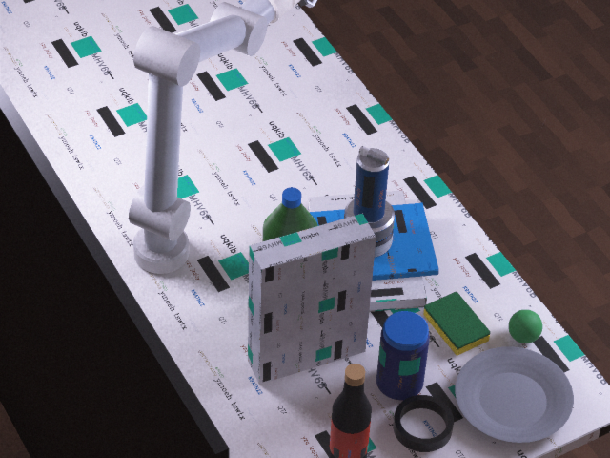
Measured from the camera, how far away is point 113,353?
2633 millimetres

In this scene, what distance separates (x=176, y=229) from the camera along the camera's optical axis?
2998 mm

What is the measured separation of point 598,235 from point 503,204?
225 millimetres

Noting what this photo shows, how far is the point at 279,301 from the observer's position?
9.075 ft

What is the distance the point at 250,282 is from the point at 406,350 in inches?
10.49

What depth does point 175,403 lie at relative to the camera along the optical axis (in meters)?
2.41

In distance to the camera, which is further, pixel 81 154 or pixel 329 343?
pixel 81 154

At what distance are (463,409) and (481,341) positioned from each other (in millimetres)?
152

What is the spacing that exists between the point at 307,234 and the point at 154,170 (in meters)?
0.32

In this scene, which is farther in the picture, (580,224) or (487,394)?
(580,224)

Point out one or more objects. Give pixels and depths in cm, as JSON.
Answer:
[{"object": "jar", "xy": [402, 355], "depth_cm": 280.1}, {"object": "bottle", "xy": [351, 417], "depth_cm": 268.4}]

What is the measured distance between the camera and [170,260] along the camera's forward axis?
303.5 centimetres

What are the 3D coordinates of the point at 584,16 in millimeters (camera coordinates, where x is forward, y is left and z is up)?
(4539, -710, 538)

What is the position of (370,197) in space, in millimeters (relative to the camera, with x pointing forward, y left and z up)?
(2950, -108, 53)

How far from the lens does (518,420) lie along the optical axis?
113.02 inches

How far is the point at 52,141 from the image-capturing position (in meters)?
3.26

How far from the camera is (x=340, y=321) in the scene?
9.408 ft

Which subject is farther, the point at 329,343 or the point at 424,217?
the point at 424,217
